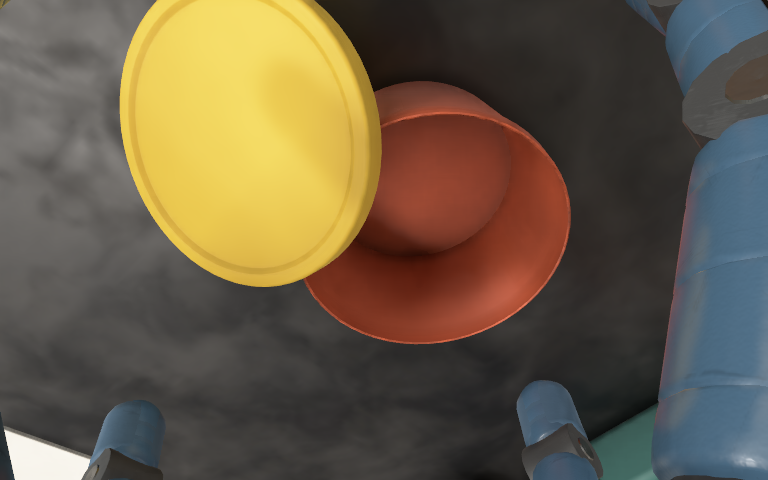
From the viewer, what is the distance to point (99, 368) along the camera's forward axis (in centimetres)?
28.9

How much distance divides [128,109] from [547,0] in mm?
158

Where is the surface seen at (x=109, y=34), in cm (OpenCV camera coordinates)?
(-9.8, -7.4, 19.9)

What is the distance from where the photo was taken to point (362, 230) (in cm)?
25.1

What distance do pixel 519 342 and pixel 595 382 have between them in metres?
0.062

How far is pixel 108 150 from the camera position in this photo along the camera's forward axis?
0.223m

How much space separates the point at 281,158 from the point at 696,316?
141 mm

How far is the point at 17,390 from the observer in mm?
293

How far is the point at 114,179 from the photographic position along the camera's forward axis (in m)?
0.230

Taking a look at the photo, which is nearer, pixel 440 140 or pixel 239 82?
pixel 239 82

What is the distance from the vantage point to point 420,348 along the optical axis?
11.77 inches

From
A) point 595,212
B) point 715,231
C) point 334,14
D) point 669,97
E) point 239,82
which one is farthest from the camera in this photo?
point 595,212

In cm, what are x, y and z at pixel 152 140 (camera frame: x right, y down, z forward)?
(-8.5, -3.6, 20.4)

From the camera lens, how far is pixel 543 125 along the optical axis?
0.232m

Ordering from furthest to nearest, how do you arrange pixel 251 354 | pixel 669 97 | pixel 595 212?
1. pixel 251 354
2. pixel 595 212
3. pixel 669 97

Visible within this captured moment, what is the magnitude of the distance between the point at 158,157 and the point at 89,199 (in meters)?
0.052

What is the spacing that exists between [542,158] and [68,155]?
18.4cm

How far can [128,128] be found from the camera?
205mm

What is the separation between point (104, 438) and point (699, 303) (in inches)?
7.56

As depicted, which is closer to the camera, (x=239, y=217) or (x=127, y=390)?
(x=239, y=217)

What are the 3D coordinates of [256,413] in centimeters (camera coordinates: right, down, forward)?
(-7.3, 9.9, 31.8)

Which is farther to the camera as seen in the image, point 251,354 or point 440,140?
point 251,354

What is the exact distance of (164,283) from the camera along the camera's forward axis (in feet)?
0.858
